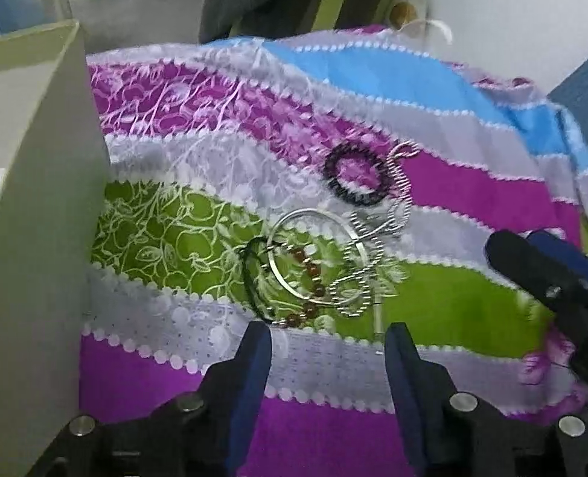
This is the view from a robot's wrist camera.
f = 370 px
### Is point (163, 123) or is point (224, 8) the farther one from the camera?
point (224, 8)

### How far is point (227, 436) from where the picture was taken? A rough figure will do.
7 centimetres

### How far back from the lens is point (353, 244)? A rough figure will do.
24 centimetres

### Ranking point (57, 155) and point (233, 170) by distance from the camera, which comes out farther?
point (233, 170)

